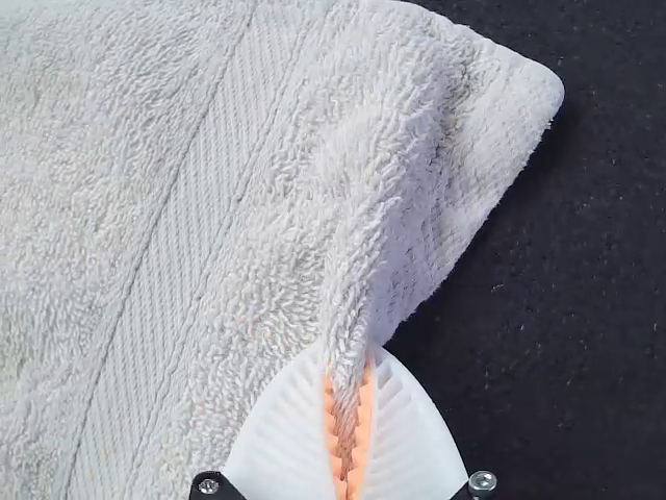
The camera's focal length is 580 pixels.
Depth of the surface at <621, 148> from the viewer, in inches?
The surface at <621, 148> sits about 5.1 in away.
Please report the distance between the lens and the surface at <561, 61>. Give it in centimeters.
The depth is 13.6 cm.
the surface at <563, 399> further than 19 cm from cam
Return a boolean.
false
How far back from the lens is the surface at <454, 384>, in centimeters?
I'd estimate 12.1 cm.
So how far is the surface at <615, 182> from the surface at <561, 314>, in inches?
They're about 1.5 in apart.
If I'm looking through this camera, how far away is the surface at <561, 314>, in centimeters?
Approximately 12.1 cm.
